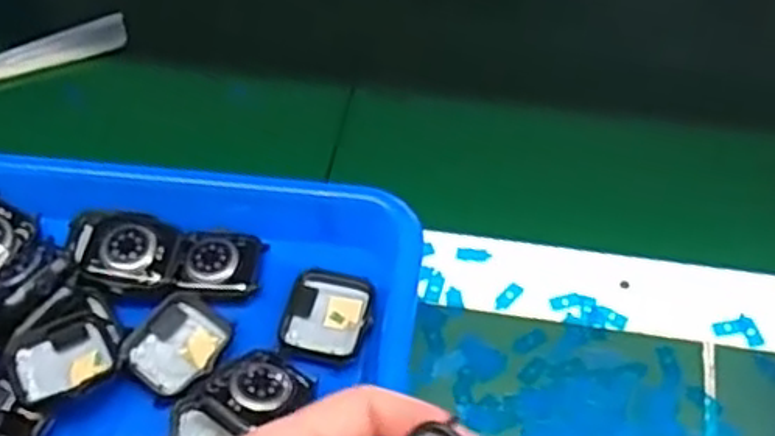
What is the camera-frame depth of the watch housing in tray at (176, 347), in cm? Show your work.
Edges: (212, 309), (139, 383)
Physical span across the line of sight: about 4.6 cm
Span in pixels = sqrt((212 - 139)^2 + (383 - 309)^2) = 104 px
Focal length: about 870 px
Depth = focal length * physical span / span in pixels = 870 * 4.6 / 104 = 38.5 cm
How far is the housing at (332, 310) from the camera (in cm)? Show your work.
Edges: (339, 273), (319, 359)
Physical span across the line of sight: about 4.0 cm
Span in pixels = sqrt((339 - 319)^2 + (359 - 273)^2) = 88 px
Depth = focal length * physical span / span in pixels = 870 * 4.0 / 88 = 39.5 cm
